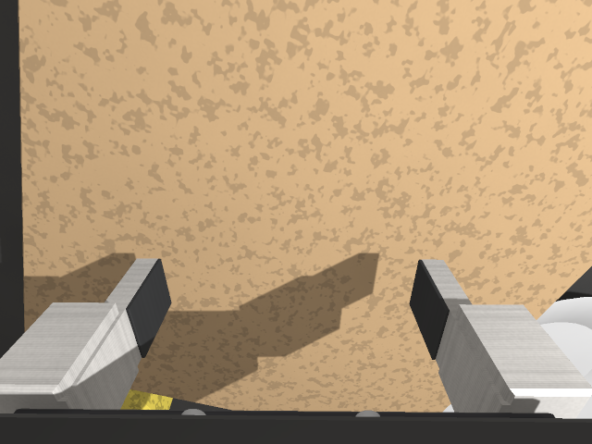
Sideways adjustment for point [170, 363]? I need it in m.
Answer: Left by 0.062 m.
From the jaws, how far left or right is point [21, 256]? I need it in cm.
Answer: Left by 15.7 cm.
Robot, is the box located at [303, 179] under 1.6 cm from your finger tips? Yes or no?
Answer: No.
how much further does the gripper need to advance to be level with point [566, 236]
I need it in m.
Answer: 0.021 m.
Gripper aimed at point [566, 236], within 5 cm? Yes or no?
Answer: No.
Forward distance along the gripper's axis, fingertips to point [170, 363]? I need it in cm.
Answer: 1.8 cm.
